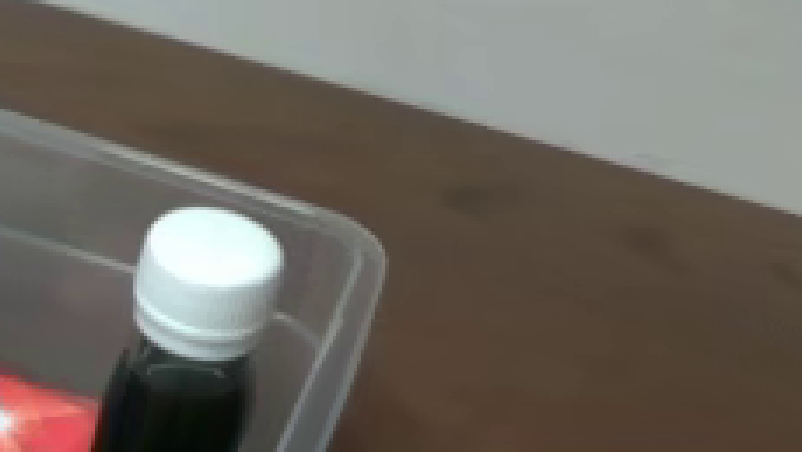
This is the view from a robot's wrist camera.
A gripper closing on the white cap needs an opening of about 1.1 in.
